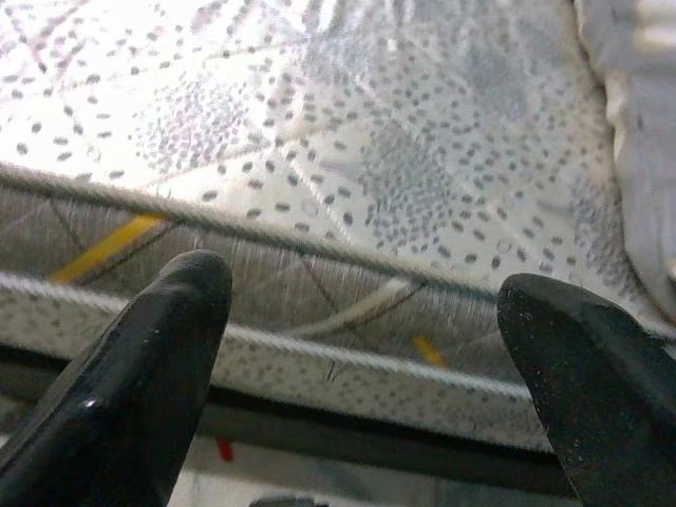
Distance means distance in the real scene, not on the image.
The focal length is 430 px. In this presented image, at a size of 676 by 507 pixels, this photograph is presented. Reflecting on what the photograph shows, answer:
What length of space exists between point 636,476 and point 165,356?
71 millimetres

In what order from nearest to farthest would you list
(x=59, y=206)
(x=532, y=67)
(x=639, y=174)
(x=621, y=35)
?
(x=59, y=206) → (x=639, y=174) → (x=621, y=35) → (x=532, y=67)

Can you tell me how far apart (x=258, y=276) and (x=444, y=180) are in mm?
143

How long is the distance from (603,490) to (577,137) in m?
0.375

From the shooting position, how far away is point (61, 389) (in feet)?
0.191

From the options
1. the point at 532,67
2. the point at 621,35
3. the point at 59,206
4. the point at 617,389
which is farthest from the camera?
the point at 532,67

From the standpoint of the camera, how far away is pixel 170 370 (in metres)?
0.068

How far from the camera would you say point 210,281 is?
9.0 centimetres

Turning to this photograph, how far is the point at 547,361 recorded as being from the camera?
8.2cm

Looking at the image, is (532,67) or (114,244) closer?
(114,244)

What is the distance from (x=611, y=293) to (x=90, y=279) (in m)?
0.319

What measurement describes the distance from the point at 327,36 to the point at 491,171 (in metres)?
0.188

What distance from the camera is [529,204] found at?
30.2 cm

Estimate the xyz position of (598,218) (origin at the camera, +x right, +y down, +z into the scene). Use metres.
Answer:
(0.188, -0.024, 0.313)

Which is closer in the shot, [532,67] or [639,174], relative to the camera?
[639,174]

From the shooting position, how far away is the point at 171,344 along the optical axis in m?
0.068

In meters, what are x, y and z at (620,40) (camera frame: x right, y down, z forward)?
(0.226, -0.171, 0.346)

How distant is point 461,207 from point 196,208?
0.545 feet

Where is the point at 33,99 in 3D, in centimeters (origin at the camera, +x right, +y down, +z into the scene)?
(-19.0, -9.4, 26.4)

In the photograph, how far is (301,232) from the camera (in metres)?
0.247

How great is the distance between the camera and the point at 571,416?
0.074 metres

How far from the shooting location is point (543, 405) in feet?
0.276
